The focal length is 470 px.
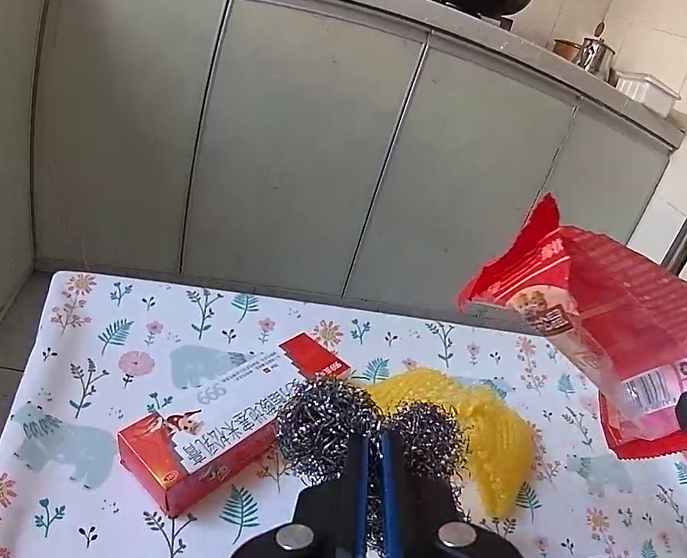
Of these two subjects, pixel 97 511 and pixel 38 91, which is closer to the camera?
pixel 97 511

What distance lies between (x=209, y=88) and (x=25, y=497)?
0.831 metres

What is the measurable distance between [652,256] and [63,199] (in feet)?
4.886

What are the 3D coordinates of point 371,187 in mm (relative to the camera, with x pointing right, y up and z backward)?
(59, 202, -1007)

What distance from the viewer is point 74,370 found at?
9.45 inches

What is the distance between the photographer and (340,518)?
8.3 centimetres

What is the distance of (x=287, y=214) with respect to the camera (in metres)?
1.014

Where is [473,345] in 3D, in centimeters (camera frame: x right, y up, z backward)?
(10.4, -5.3, -36.0)

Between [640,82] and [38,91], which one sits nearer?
[38,91]

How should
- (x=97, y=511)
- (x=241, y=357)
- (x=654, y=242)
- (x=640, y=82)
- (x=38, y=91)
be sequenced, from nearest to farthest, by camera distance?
(x=97, y=511), (x=241, y=357), (x=38, y=91), (x=640, y=82), (x=654, y=242)

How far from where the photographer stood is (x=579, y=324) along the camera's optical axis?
151mm

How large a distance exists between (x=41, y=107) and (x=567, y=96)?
114.4 centimetres

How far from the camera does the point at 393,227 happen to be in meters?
1.071

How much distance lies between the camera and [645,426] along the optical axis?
0.170m

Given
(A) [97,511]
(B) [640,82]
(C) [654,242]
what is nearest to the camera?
(A) [97,511]

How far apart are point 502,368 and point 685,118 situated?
45.61 inches

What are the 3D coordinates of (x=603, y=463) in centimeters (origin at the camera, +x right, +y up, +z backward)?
(19.6, -13.7, -29.3)

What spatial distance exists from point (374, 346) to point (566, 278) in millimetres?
201

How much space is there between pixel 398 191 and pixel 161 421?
881mm

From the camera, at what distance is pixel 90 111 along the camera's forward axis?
2.655ft

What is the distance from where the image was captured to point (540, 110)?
946 millimetres

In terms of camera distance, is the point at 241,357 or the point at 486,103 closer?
the point at 241,357

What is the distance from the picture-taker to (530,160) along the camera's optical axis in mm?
1013
